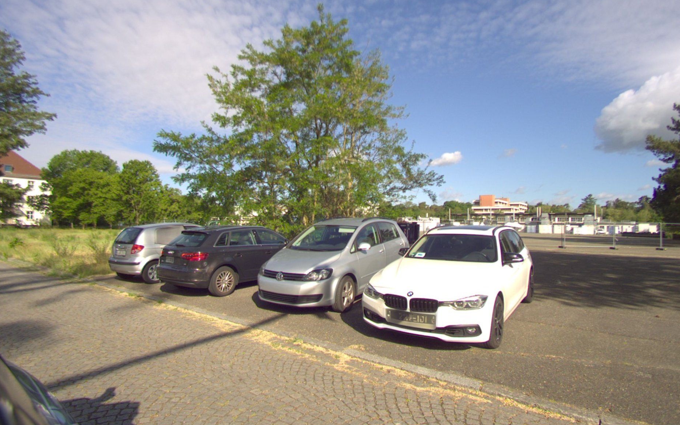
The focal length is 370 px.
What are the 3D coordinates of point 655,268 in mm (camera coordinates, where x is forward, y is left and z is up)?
(11015, -9274, -1602)

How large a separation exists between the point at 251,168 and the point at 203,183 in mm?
2948

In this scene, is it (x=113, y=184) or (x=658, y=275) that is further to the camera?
(x=113, y=184)

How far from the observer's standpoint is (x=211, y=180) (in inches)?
502

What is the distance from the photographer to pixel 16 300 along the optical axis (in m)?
6.89

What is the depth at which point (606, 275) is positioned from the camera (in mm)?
9629

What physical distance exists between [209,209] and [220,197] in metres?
1.92

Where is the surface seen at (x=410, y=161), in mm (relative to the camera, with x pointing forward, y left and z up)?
(18996, -3640, 2566)

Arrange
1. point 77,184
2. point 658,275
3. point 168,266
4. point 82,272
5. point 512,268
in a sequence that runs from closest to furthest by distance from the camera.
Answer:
point 512,268, point 168,266, point 658,275, point 82,272, point 77,184

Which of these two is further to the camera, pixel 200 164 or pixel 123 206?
pixel 123 206

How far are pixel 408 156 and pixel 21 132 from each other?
6184 cm

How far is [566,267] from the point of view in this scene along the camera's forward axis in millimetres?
11509

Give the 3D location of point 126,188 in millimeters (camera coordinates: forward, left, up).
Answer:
(56164, 33253, 3645)

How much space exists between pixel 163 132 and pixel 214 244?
7.86 metres

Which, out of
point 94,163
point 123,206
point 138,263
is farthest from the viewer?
point 94,163

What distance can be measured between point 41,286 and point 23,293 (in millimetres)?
1139

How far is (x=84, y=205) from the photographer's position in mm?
68006

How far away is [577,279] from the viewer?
918cm

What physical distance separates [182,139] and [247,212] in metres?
4.52

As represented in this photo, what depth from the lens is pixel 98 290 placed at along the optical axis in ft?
28.5

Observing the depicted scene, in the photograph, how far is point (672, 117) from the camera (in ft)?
125

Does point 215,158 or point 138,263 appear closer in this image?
point 138,263

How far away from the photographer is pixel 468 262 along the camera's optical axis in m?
5.14
